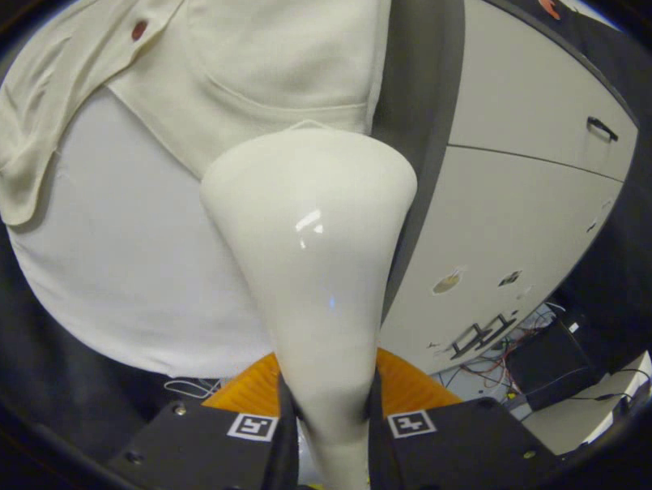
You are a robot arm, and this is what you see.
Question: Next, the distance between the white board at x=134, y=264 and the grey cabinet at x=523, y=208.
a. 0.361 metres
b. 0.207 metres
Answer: a

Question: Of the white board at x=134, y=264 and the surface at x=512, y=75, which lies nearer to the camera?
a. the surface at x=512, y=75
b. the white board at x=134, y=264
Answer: a

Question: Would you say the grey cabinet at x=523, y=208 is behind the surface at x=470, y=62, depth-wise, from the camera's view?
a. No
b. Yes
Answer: b

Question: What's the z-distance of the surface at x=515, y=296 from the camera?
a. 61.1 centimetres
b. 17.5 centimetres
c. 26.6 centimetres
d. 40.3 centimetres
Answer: d

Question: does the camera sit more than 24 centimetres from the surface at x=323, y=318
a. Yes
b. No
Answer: b

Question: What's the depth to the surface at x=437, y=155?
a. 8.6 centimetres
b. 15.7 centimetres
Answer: b

